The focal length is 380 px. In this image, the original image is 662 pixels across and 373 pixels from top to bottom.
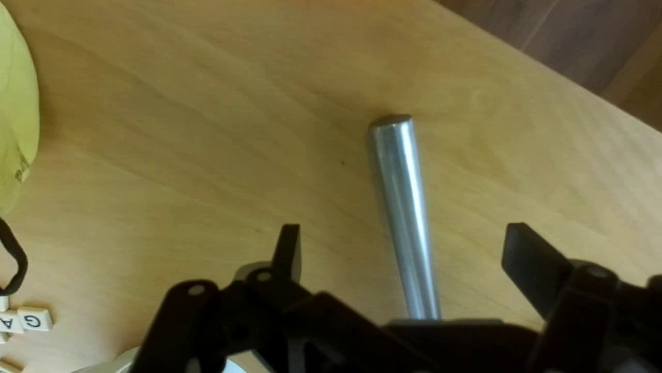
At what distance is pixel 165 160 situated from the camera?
0.21 metres

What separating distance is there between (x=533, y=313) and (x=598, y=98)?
0.484ft

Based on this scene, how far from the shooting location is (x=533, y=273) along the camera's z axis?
5.39 inches

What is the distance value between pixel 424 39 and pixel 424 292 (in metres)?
0.14

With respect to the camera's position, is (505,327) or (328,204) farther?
(328,204)

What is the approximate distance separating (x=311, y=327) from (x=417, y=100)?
14.0 cm

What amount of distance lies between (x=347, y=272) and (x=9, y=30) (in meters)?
0.22

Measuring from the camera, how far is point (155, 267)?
0.822 feet

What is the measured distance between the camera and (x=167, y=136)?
0.675 feet

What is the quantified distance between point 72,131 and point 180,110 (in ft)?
0.20

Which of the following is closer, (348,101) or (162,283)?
(348,101)

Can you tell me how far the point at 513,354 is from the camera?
86 mm

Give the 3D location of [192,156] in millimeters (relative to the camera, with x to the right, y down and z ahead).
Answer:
(-79, -18, 211)

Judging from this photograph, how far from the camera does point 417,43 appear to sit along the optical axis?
0.592ft

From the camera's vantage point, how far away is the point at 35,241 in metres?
0.24

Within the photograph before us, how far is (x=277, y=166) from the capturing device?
21.4 cm

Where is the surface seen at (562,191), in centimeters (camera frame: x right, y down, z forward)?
(13.0, 0.1, 21.6)

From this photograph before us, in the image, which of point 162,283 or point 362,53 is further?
point 162,283

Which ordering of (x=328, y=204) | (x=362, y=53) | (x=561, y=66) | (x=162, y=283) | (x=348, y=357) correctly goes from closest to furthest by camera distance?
(x=348, y=357), (x=362, y=53), (x=328, y=204), (x=162, y=283), (x=561, y=66)

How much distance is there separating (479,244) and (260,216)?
135 mm

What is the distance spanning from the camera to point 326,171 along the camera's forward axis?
214 millimetres

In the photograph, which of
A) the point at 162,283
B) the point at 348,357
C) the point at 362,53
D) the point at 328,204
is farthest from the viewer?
the point at 162,283

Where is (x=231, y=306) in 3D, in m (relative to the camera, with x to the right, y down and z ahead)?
(-0.030, 0.034, 0.111)
